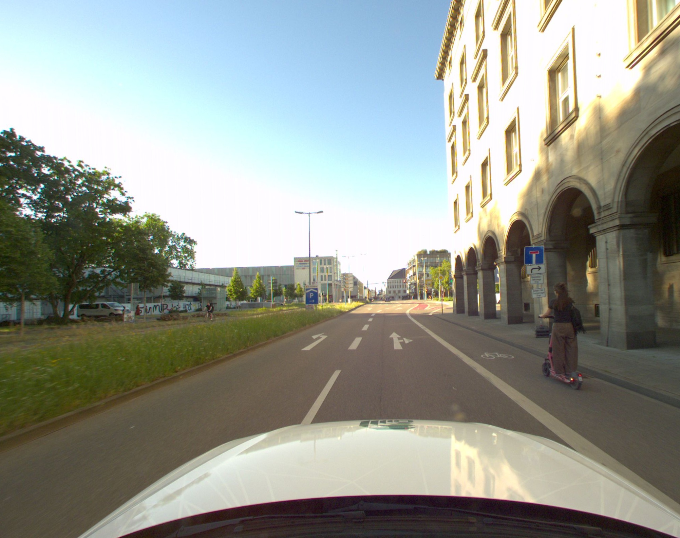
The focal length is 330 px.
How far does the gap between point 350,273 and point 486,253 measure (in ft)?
114

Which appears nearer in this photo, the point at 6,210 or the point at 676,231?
the point at 676,231

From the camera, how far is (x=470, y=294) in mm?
21299

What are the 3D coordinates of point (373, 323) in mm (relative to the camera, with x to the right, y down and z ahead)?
(2175, 3278, 19804)

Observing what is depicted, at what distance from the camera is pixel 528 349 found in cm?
825

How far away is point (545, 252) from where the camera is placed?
10523mm

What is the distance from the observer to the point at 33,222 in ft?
88.6

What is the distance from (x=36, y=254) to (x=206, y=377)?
21.8m

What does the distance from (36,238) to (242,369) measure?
73.7 ft

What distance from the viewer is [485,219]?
17.2 meters

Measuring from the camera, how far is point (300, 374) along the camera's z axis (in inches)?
264

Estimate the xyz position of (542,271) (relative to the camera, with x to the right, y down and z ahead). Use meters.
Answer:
(6.70, 0.08, 10.09)

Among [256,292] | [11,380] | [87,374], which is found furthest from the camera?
[256,292]

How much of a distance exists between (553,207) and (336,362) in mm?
8673

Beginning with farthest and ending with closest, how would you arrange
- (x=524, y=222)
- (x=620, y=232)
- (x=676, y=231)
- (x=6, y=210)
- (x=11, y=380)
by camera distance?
1. (x=6, y=210)
2. (x=524, y=222)
3. (x=676, y=231)
4. (x=620, y=232)
5. (x=11, y=380)

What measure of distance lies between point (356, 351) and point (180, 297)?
63.0m

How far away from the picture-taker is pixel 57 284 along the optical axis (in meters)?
22.6

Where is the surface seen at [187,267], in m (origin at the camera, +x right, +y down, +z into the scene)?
(-36.04, -0.15, 85.52)

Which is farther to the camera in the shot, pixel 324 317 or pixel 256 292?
pixel 256 292

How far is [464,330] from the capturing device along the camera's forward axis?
1398 centimetres

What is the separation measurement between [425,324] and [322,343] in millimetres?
8882

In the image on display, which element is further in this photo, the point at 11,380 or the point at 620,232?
the point at 620,232

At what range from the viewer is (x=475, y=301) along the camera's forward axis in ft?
69.6
